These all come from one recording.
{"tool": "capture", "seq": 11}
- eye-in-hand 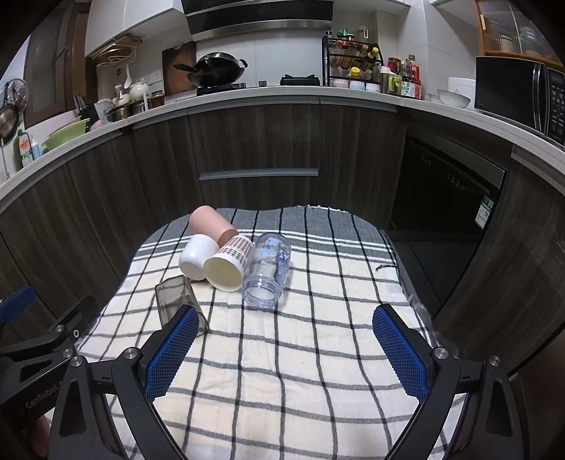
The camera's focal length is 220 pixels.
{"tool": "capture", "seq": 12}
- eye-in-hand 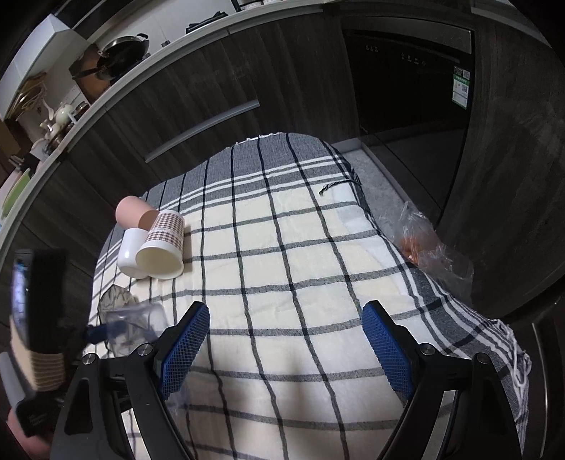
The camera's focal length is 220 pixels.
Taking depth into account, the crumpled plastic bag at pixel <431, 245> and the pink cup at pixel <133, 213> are 70.6 cm apart.
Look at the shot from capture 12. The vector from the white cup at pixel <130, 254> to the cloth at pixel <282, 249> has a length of 23.7 cm.
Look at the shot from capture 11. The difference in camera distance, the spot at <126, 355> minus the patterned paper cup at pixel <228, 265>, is -28.1 cm.
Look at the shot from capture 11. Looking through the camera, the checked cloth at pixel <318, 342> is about 28.0 cm away.
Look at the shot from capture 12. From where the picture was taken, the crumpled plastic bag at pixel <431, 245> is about 50.3 cm away.
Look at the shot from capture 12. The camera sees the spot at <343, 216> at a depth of 27.0 cm.
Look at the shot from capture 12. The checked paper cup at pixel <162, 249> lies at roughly 25.7 cm from the camera.
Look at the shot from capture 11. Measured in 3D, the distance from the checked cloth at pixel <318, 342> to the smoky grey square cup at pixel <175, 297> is 22.0 cm.
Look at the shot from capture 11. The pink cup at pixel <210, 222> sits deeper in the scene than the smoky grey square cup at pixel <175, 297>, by 15.3 cm.
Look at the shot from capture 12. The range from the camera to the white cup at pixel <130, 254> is 28.0 cm.
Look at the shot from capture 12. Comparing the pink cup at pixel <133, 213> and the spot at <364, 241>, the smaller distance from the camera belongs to the spot at <364, 241>.
